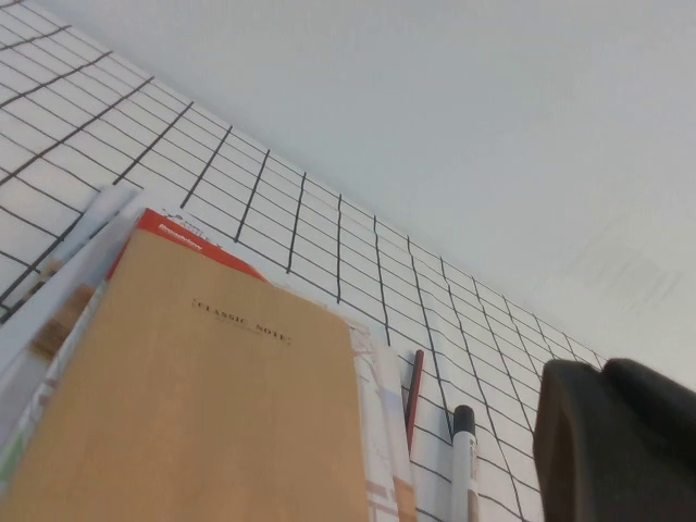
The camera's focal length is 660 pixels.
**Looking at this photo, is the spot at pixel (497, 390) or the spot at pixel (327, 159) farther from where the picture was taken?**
The spot at pixel (327, 159)

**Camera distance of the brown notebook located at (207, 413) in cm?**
About 28.1 cm

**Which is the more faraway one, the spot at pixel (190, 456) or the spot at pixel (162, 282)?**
The spot at pixel (162, 282)

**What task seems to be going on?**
No task is clearly under way, though the camera may be approaching the notebooks and pens.

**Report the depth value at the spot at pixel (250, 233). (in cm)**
About 54.3 cm

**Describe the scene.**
A brown notebook labelled "CLASSIC NOTE" stands in front of other books or papers, including one with a red part. To the right are a thin dark red stick-like item and a white pen or marker with a black end. Behind them is a white surface with a black grid, with a plain pale grey area beyond it and a dark blurry shape at the lower right.

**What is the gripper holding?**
It doesn't appear to be holding anything; only a dark, blurry shape that may be part of it shows at the lower right.

